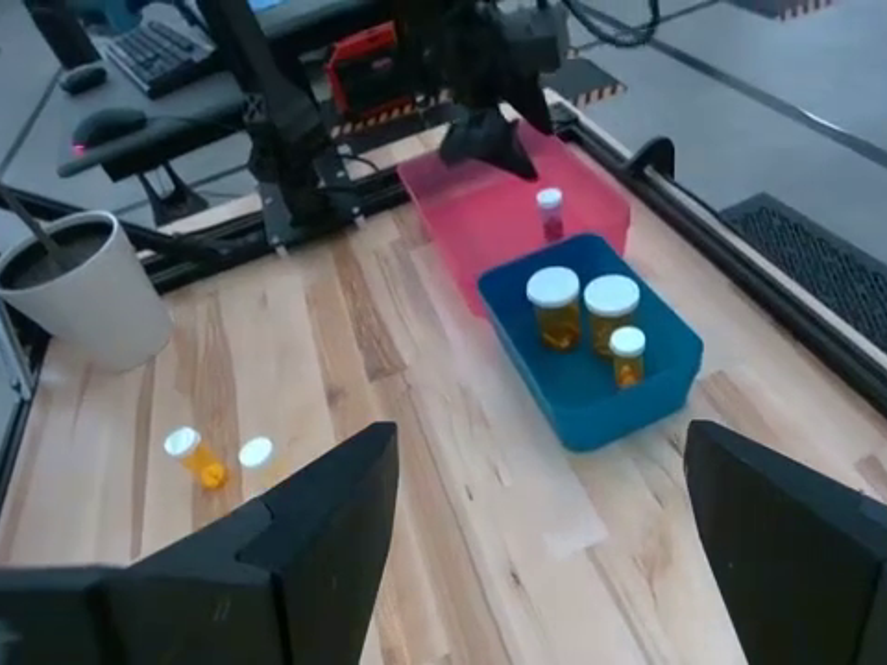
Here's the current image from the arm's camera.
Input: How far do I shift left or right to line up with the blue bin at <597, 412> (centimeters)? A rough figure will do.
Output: right: 8 centimeters
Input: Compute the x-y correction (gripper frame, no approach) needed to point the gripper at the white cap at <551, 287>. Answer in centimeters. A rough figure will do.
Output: right: 6 centimeters, down: 9 centimeters
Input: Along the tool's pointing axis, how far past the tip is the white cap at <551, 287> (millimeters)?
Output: 418 millimeters
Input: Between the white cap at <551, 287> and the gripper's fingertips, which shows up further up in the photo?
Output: the white cap at <551, 287>
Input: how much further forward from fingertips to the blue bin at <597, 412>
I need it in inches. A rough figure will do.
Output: 12 inches
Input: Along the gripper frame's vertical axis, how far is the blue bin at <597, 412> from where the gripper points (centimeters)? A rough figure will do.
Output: down: 16 centimeters
